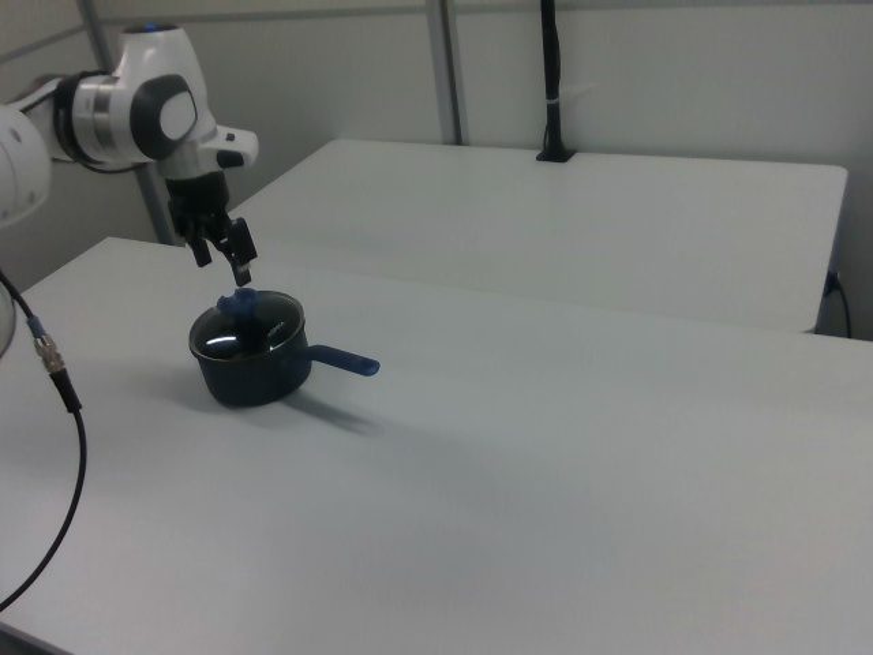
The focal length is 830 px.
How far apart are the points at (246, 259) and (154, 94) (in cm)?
26.0
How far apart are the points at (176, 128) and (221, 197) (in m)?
0.155
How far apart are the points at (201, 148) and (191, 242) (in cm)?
18.4
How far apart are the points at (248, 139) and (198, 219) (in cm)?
13.7
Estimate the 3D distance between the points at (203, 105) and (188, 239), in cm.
21.8
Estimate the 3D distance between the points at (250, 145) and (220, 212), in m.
0.101
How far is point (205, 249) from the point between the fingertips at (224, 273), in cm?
5.0
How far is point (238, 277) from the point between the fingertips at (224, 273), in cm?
5.2
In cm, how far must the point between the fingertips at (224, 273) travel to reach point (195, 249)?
5.4
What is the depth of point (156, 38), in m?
0.943
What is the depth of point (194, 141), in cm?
101.9
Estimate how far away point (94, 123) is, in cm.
90.9
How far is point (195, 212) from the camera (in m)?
1.076
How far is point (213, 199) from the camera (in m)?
1.077
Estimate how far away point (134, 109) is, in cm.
89.8
